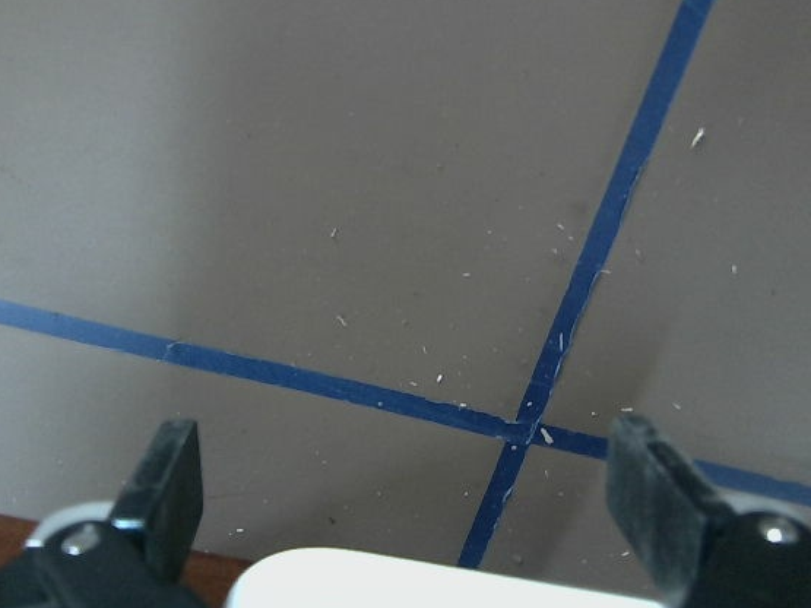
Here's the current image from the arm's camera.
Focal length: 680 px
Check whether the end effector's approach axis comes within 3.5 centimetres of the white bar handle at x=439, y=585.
Nope

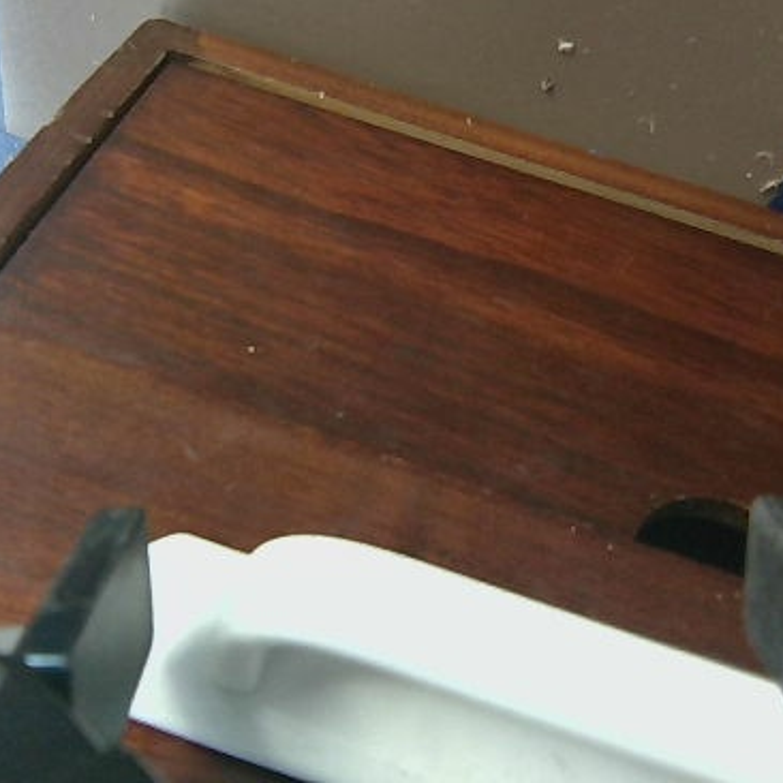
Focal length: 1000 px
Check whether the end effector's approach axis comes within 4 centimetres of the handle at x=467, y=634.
Yep

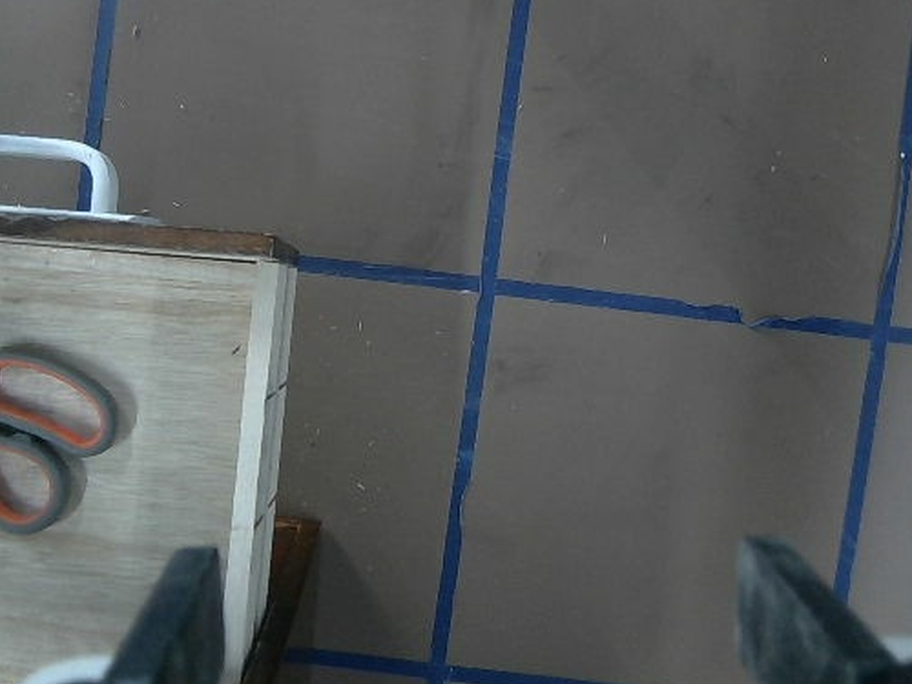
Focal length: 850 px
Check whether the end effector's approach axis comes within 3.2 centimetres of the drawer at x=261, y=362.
Nope

